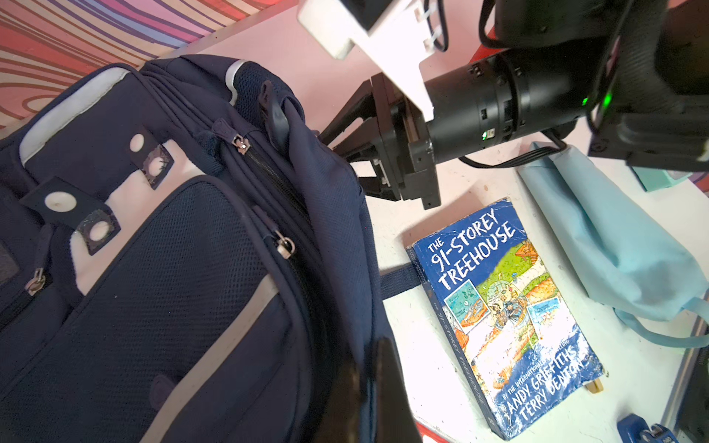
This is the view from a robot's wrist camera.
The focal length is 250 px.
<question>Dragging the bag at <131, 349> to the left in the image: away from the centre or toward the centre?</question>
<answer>away from the centre</answer>
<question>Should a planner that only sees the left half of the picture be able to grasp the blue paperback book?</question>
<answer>no</answer>
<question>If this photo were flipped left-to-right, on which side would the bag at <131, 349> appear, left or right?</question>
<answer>right</answer>
